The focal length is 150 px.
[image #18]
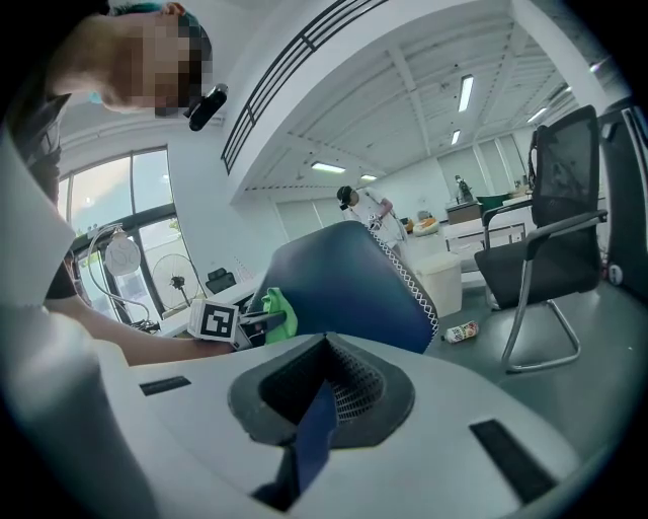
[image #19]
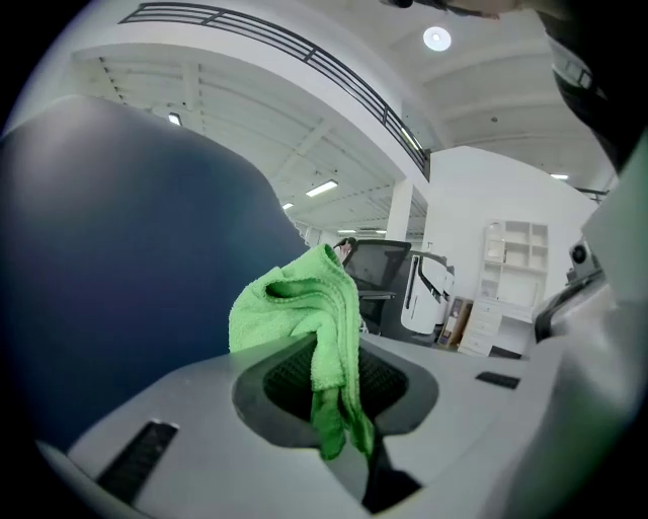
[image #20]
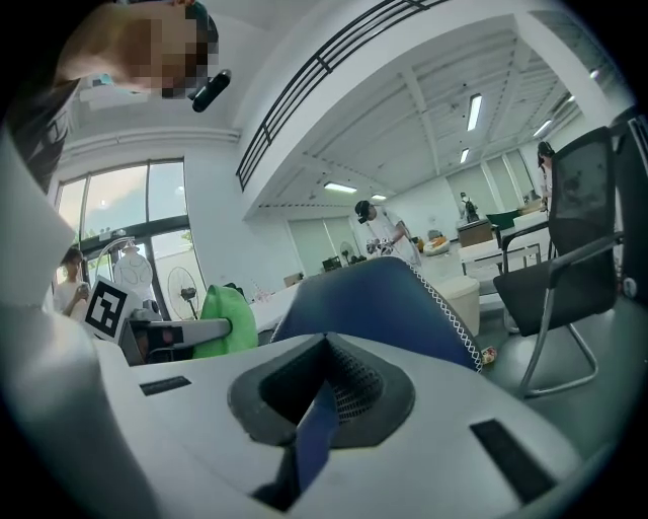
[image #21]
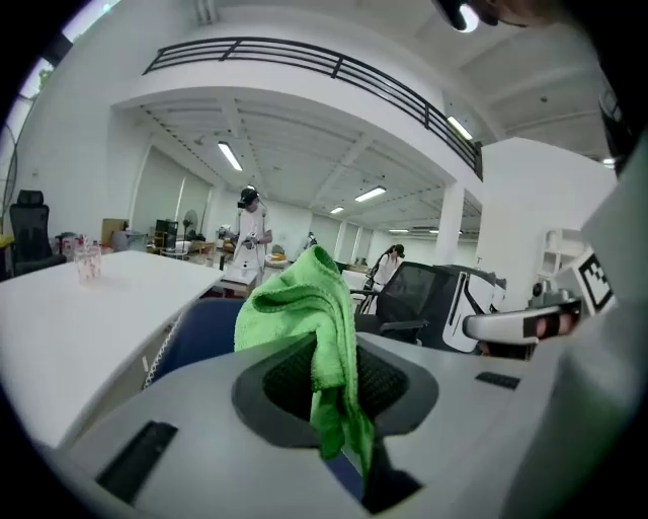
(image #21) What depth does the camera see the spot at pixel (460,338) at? Roughly 1.16 metres.
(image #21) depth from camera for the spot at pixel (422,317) Looks like 0.84 metres.
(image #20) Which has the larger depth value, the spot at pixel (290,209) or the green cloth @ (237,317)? The spot at pixel (290,209) is the farther one.
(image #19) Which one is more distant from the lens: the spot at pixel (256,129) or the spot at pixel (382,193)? The spot at pixel (382,193) is deeper.
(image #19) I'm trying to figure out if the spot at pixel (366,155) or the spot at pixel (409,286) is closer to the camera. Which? Should be the spot at pixel (409,286).
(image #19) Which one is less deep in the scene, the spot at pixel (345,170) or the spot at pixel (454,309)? The spot at pixel (454,309), I think.
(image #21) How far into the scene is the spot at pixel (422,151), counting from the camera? It's 1.51 metres away.
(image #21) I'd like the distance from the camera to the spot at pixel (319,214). I'd estimate 5.05 metres.
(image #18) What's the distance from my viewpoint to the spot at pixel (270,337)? The spot at pixel (270,337) sits about 0.31 metres away.
